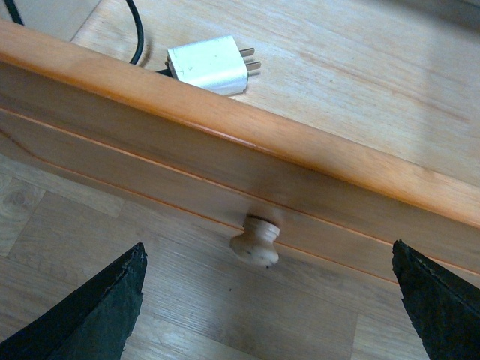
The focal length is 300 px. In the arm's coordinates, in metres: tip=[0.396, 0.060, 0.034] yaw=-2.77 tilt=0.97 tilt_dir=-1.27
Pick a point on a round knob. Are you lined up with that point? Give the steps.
Round knob: at (253, 247)
Where the gripper would land if lowered straight down: (217, 306)
Offset right in the picture ≈ 0.002 m
Offset up in the picture ≈ 0.009 m
Picture right, in the arm's axes = (cos(yaw), sin(yaw)) = (cos(-2.77), sin(-2.77)) = (-0.932, -0.363)
Picture up, in the arm's axes = (-sin(yaw), cos(yaw)) = (0.363, -0.932)
Move = offset right × picture right + offset up × picture up = 0.002 × (-0.932, -0.363) + 0.009 × (0.363, -0.932) = (0.001, -0.009) m
Goal = tip + move = (0.396, 0.060) + (0.001, -0.009) = (0.397, 0.051) m
Distance to move = √(0.001² + (-0.009)²) = 0.009 m
Lined up (within 0.02 m)? 0.009 < 0.02, so yes
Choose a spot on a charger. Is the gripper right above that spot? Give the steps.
Charger: at (212, 65)
Where the gripper would land if lowered straight down: (217, 306)
Offset right in the picture ≈ -0.022 m
Offset up in the picture ≈ 0.126 m
Picture right, in the arm's axes = (cos(yaw), sin(yaw)) = (cos(-2.77), sin(-2.77)) = (-0.932, -0.363)
Picture up, in the arm's axes = (-sin(yaw), cos(yaw)) = (0.363, -0.932)
Move = offset right × picture right + offset up × picture up = -0.022 × (-0.932, -0.363) + 0.126 × (0.363, -0.932) = (0.066, -0.109) m
Goal = tip + move = (0.396, 0.060) + (0.066, -0.109) = (0.462, -0.049) m
Distance to move = √(0.066² + (-0.109)²) = 0.127 m
Lined up (within 0.02 m)? 0.127 ≥ 0.02, so no
